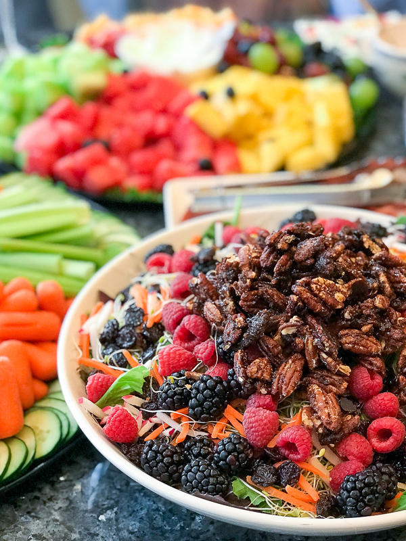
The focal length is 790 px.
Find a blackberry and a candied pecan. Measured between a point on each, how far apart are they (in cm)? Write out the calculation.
Blackberry: at (361, 494), depth ≈ 41.8 cm
Candied pecan: at (325, 406), depth ≈ 44.2 cm
Gap across the image ≈ 4.5 cm
Depth gap = 44.2 - 41.8 = 2.4 cm
Total distance = sqrt(gap across the image^2 + depth gap^2) = sqrt(4.5^2 + 2.4^2) = 5.1 cm
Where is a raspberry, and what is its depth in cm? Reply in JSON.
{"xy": [174, 360], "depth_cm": 47.8}
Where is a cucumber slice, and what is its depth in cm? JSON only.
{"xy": [44, 429], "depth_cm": 52.8}
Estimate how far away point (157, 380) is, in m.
0.488
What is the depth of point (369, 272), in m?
0.497
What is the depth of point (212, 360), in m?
0.480
